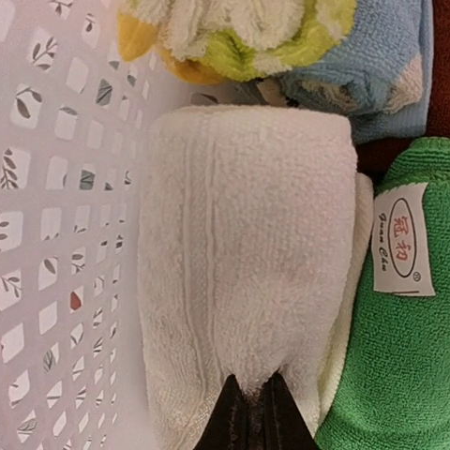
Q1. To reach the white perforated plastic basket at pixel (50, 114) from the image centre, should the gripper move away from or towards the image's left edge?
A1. towards

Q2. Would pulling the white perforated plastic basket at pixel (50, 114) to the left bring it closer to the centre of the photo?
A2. no

